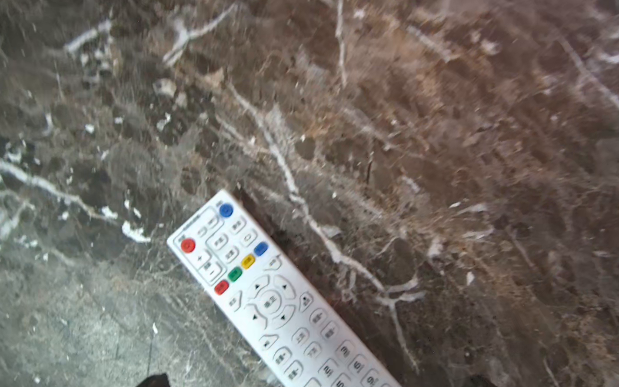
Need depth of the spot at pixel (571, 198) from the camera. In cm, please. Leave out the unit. 22
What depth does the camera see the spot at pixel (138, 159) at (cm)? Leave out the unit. 21
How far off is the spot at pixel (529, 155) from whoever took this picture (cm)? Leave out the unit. 23
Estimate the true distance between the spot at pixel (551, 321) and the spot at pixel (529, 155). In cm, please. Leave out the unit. 12
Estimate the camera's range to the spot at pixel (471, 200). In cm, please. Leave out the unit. 21
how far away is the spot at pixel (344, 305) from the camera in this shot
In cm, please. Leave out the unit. 19
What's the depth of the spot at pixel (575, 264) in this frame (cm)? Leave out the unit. 21
